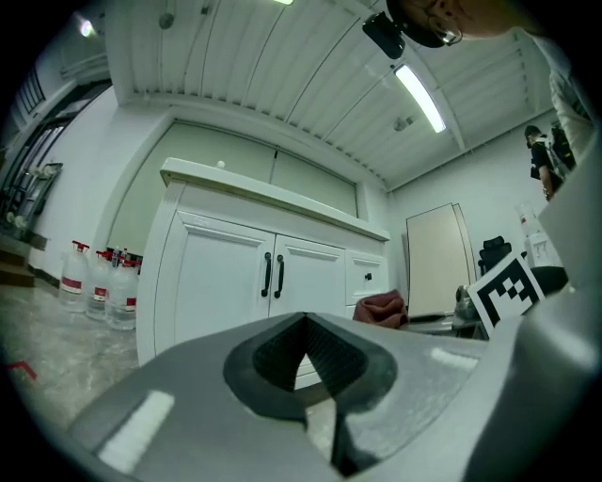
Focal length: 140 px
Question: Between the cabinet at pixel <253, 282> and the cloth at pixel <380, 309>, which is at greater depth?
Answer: the cabinet

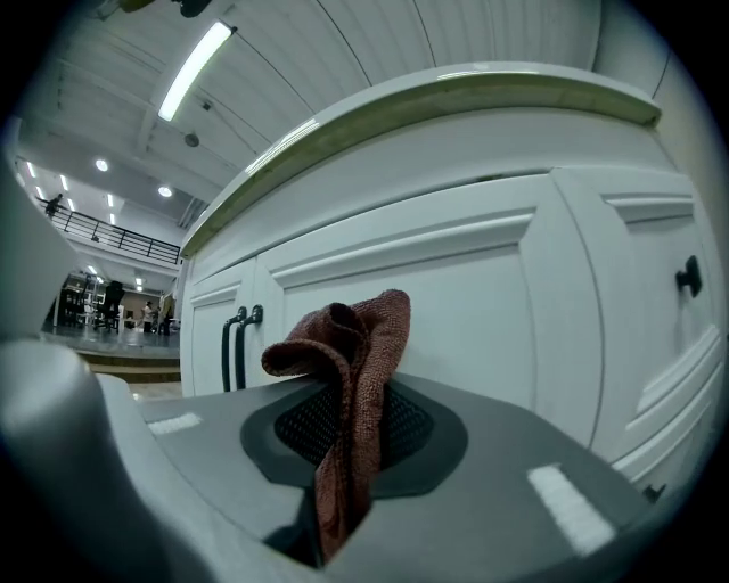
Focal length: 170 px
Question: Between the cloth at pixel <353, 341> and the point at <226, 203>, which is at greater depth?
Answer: the point at <226, 203>

